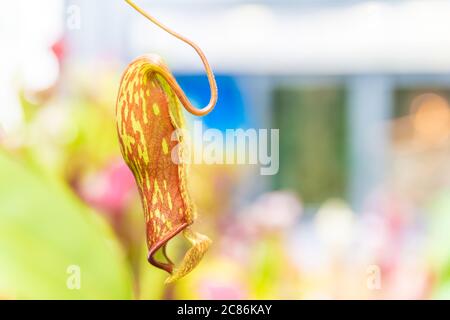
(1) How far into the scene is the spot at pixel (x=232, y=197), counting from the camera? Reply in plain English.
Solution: 0.523 metres.
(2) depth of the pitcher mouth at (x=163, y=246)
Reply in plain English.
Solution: I'd estimate 0.433 metres.
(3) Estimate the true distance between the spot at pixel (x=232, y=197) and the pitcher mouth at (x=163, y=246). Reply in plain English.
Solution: Around 0.099 metres.
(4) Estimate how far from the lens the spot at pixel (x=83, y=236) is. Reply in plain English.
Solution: Estimated at 0.482 metres.
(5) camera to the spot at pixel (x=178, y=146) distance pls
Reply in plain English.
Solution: Depth: 0.431 metres.
